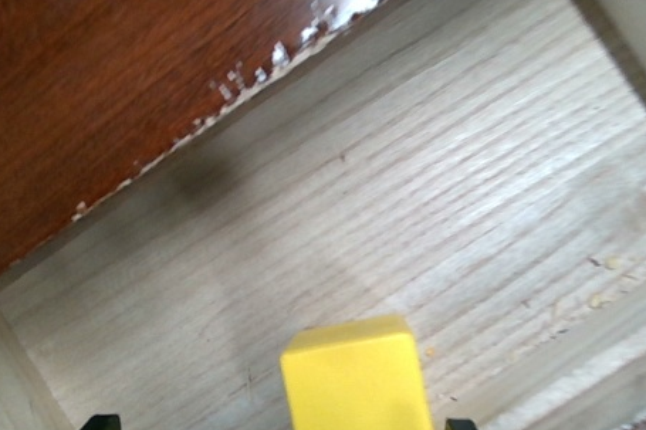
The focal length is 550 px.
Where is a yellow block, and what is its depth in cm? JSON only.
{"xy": [359, 413], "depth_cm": 19.6}
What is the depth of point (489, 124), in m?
0.243
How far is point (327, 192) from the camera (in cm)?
24.7
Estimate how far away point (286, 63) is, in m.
0.162
